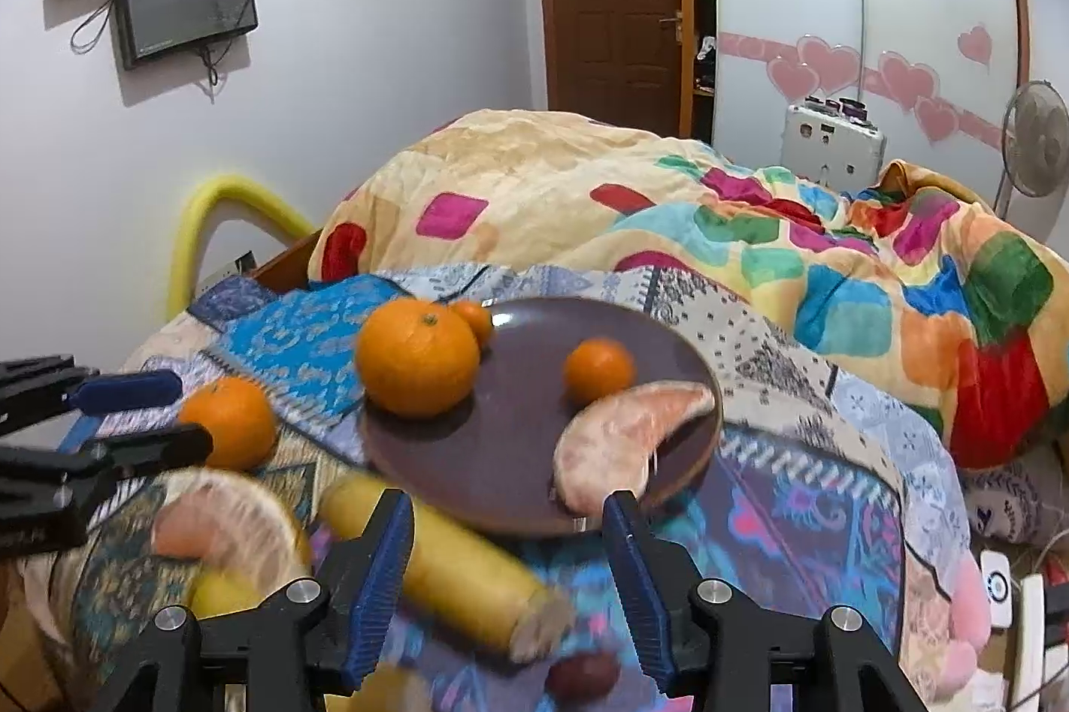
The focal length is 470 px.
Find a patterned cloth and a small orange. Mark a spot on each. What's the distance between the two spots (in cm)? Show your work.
Patterned cloth: pixel (891, 321), depth ≈ 36.4 cm
Small orange: pixel (599, 369), depth ≈ 23.4 cm
Offset in the image plane ≈ 37.1 cm
Depth offset = 36.4 − 23.4 = 13.0 cm
Total distance = √(offset in the image plane² + depth offset²) = √(37.1² + 13.0²) = 39.3 cm
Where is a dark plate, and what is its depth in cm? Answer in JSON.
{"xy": [478, 460], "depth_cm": 23.0}
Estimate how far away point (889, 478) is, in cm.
19.8
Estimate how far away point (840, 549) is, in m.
0.169
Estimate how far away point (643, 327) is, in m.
0.290
